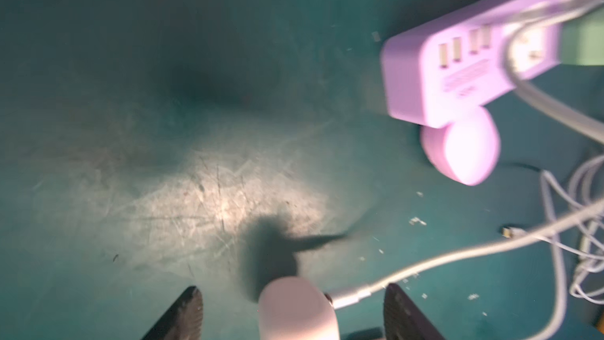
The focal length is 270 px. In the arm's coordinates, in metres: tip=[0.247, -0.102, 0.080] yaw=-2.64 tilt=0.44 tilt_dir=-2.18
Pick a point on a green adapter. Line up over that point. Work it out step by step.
Green adapter: pixel (597, 34)
Where the gripper would land: (246, 199)
Gap right in the image ≈ 0.188 m
Gap up in the image ≈ 0.085 m
Image right, in the arm's axes = (cos(yaw), sin(yaw)) = (cos(-2.64), sin(-2.64)) = (-0.877, -0.481)
Image up, in the arm's axes = (-sin(yaw), cos(yaw)) = (0.481, -0.877)
Move = gap right * image right + gap up * image up = 0.188 * (-0.877, -0.481) + 0.085 * (0.481, -0.877) = (-0.124, -0.165) m
Target = tip + move = (0.247, -0.102) + (-0.124, -0.165) = (0.123, -0.267) m
Distance to move = sqrt((-0.124)^2 + (-0.165)^2) = 0.206 m
Lined up to begin with (within 0.02 m)? 0.206 >= 0.02, so no
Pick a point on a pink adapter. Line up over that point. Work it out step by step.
Pink adapter: pixel (443, 76)
Where the gripper would land: (246, 199)
Gap right in the image ≈ 0.103 m
Gap up in the image ≈ 0.065 m
Image right, in the arm's axes = (cos(yaw), sin(yaw)) = (cos(-2.64), sin(-2.64)) = (-0.877, -0.481)
Image up, in the arm's axes = (-sin(yaw), cos(yaw)) = (0.481, -0.877)
Move = gap right * image right + gap up * image up = 0.103 * (-0.877, -0.481) + 0.065 * (0.481, -0.877) = (-0.059, -0.107) m
Target = tip + move = (0.247, -0.102) + (-0.059, -0.107) = (0.188, -0.209) m
Distance to move = sqrt((-0.059)^2 + (-0.107)^2) = 0.122 m
Lined up to begin with (within 0.02 m)? 0.122 >= 0.02, so no
